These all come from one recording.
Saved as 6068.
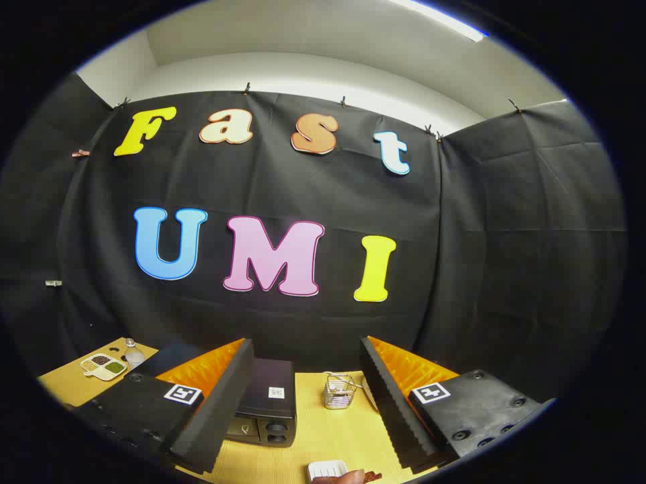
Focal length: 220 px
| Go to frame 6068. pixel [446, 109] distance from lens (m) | 1.200 |
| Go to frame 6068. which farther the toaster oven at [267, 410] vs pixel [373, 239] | pixel [373, 239] |
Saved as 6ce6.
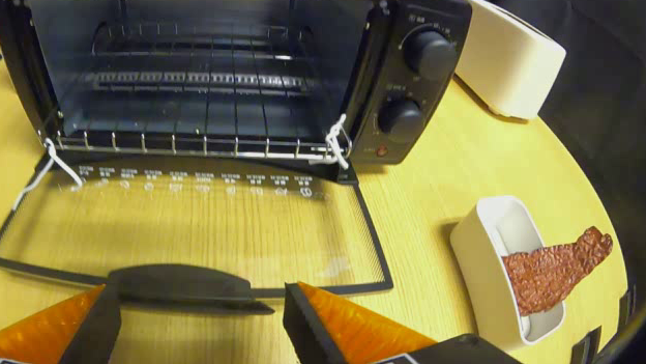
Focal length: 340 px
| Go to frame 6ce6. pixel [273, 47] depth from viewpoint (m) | 0.365 |
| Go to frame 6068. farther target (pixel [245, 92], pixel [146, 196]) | pixel [245, 92] |
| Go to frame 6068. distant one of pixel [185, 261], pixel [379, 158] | pixel [379, 158] |
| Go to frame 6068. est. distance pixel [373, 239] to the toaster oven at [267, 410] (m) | 0.769 |
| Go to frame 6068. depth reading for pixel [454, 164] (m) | 1.015 |
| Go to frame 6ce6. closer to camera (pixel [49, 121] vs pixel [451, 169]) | pixel [49, 121] |
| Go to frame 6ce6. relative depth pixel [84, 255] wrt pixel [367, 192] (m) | -0.115 |
